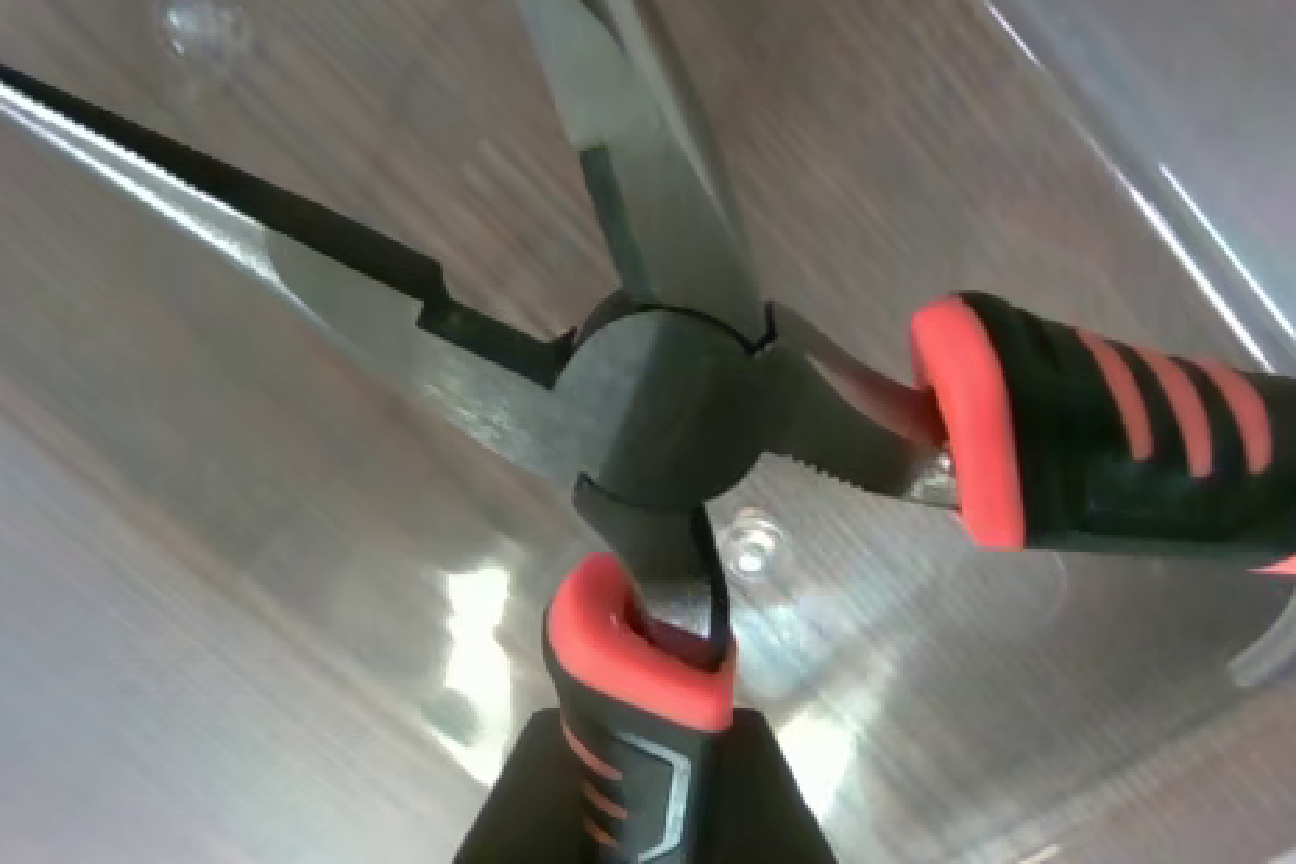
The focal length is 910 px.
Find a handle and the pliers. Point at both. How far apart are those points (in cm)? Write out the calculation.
Handle: pixel (648, 709), depth ~ 7.3 cm
Pliers: pixel (1093, 444), depth ~ 6.2 cm
Gap across the image ~ 3.7 cm
Depth gap = 7.3 - 6.2 = 1.1 cm
Total distance = sqrt(gap across the image**2 + depth gap**2) = sqrt(3.7**2 + 1.1**2) = 3.9 cm
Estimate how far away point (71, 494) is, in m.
0.17
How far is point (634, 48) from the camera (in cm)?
6.2
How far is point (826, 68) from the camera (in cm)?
12.7
